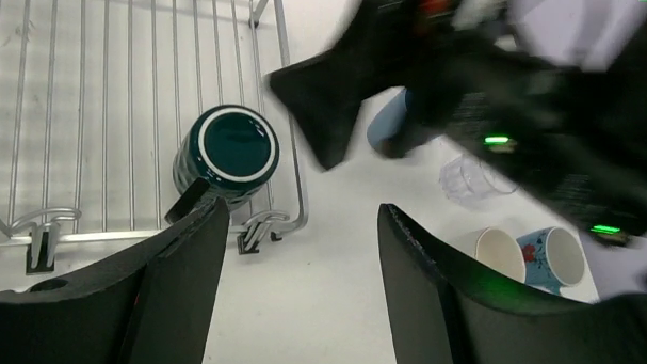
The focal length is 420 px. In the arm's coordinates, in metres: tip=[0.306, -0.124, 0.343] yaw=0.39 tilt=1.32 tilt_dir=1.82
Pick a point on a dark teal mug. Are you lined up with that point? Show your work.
Dark teal mug: pixel (230, 146)
Going straight down, the gripper lands at: (162, 292)
Gap right in the image ≈ 0.023 m
Gap up in the image ≈ 0.113 m
Image right, in the arm's axes = (cos(yaw), sin(yaw)) = (cos(0.39), sin(0.39)) = (0.925, 0.380)
Image up, in the arm's axes = (-sin(yaw), cos(yaw)) = (-0.380, 0.925)
Move = gap right × image right + gap up × image up = 0.023 × (0.925, 0.380) + 0.113 × (-0.380, 0.925) = (-0.022, 0.113) m
New position = tip + move = (0.306, -0.124) + (-0.022, 0.113) = (0.284, -0.011) m
Length of the move = √((-0.022)² + 0.113²) = 0.115 m
Lined up (within 0.02 m)? 0.115 ≥ 0.02, so no
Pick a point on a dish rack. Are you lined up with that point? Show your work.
Dish rack: pixel (108, 51)
Going straight down, the gripper lands at: (162, 292)
Gap right in the image ≈ -0.100 m
Gap up in the image ≈ 0.259 m
Image right, in the arm's axes = (cos(yaw), sin(yaw)) = (cos(0.39), sin(0.39)) = (0.925, 0.380)
Image up, in the arm's axes = (-sin(yaw), cos(yaw)) = (-0.380, 0.925)
Move = gap right × image right + gap up × image up = -0.100 × (0.925, 0.380) + 0.259 × (-0.380, 0.925) = (-0.191, 0.202) m
New position = tip + move = (0.306, -0.124) + (-0.191, 0.202) = (0.115, 0.078) m
Length of the move = √((-0.191)² + 0.202²) = 0.278 m
Lined up (within 0.02 m)? 0.278 ≥ 0.02, so no
